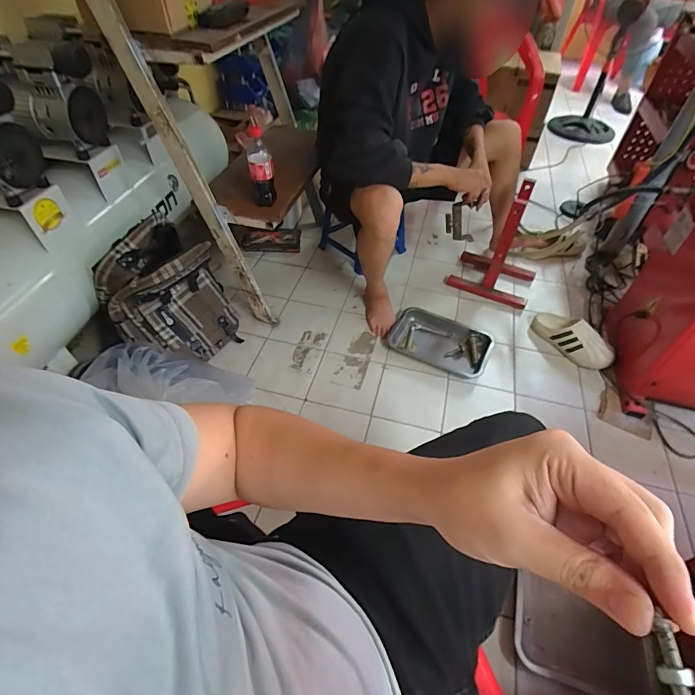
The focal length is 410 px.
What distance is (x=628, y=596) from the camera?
154 mm

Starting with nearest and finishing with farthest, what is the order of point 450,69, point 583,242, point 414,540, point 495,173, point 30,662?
point 30,662 < point 414,540 < point 450,69 < point 495,173 < point 583,242

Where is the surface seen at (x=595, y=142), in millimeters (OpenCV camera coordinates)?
(1353, -1118, 2235)

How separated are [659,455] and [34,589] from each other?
1323 millimetres

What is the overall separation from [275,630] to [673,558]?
0.245m

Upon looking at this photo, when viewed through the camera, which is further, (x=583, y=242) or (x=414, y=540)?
(x=583, y=242)

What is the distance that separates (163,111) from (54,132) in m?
0.251

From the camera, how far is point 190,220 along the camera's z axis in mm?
1467

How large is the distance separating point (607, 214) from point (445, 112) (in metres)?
0.773

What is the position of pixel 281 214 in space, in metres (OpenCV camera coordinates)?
(-0.173, -0.347, 1.072)

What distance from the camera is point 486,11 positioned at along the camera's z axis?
3.312ft

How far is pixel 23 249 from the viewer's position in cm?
85.3

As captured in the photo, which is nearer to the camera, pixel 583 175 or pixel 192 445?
pixel 192 445

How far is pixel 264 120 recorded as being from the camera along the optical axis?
1672mm

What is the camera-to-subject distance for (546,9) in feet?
5.958

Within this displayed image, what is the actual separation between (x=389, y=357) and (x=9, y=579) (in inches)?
45.06

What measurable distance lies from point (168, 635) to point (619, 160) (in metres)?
2.329

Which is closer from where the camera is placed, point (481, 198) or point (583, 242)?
point (481, 198)

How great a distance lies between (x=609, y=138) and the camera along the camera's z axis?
225.8 cm

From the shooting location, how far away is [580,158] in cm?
212.6

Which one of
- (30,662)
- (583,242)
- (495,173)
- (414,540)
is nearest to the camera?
(30,662)

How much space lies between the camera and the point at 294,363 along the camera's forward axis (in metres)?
1.241

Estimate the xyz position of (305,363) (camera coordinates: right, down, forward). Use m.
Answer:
(-0.129, 0.048, 1.246)
